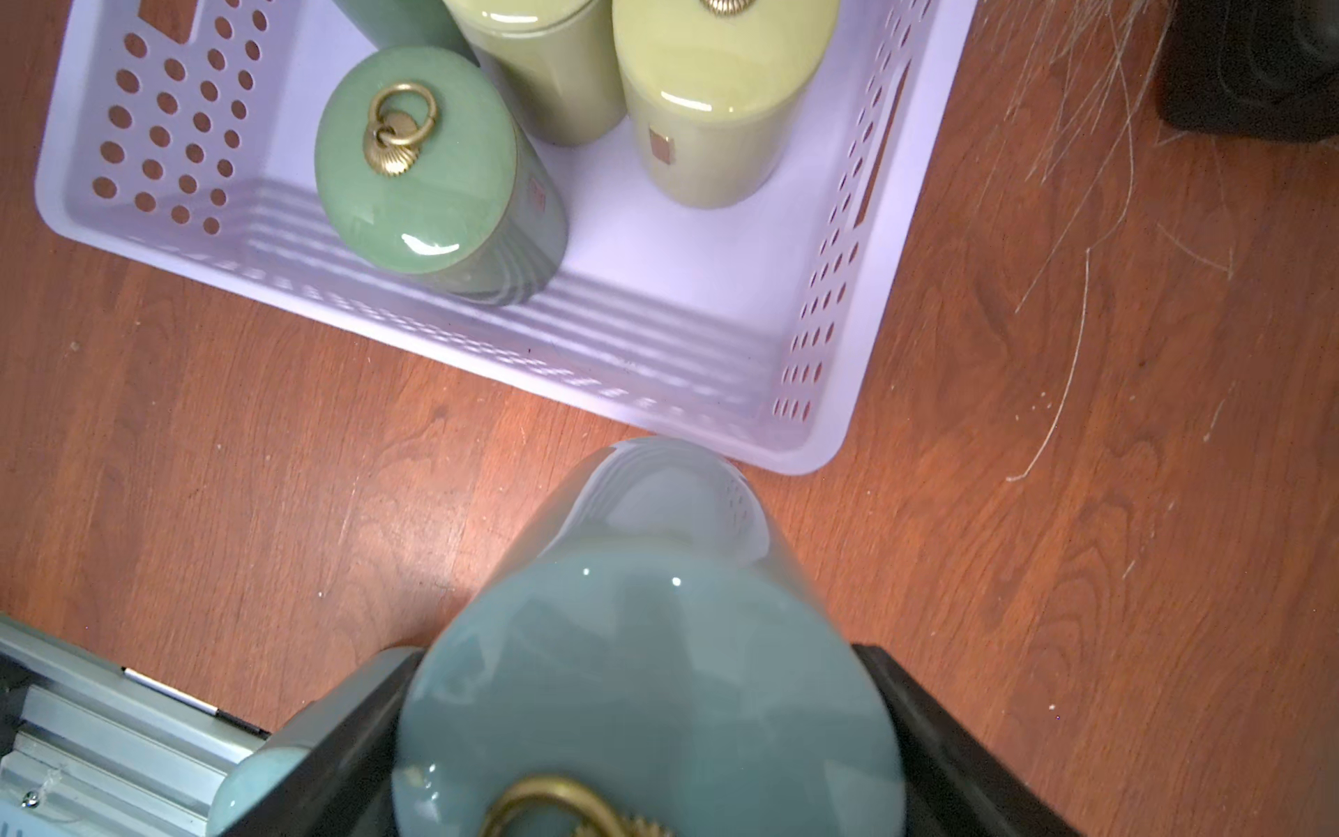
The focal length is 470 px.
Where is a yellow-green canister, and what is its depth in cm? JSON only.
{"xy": [713, 87], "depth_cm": 16.3}
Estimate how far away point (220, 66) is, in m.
0.237
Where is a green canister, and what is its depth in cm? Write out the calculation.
Location: (435, 182)
Opposite edges: (342, 240), (522, 132)
Size in the image = √((522 − 342)² + (240 − 132)²) = 210 px
Actual size ≈ 7.6 cm
Depth = focal length × actual size / size in the image = 470 × 7.6 / 210 = 17.0 cm
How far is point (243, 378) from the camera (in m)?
0.270
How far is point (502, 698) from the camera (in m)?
0.061
